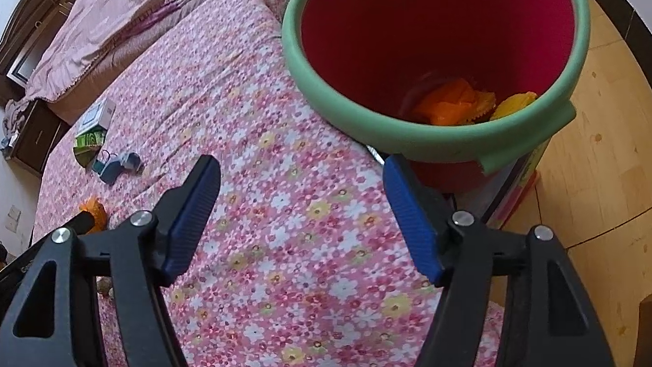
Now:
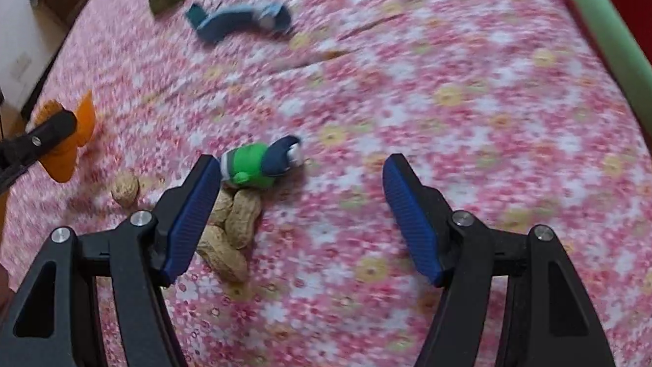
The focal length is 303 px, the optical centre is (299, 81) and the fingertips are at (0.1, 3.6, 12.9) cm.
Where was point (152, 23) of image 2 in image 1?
[84, 174]
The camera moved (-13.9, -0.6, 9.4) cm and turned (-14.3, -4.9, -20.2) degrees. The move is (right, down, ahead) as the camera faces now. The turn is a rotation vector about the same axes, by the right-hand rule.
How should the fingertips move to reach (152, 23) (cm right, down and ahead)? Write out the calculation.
In image 1: (84, 174)
Lens distortion: too large to triangulate
Depth by eye ≈ 27.4 cm
Right of the camera ≈ -14.7 cm
Down from the camera ≈ -5.8 cm
From the fingertips = (right, down, depth) - fingertips = (-14.7, -5.8, 27.4) - (0.1, 3.6, 12.9) = (-14.8, -9.4, 14.5) cm
Between the fingers? no
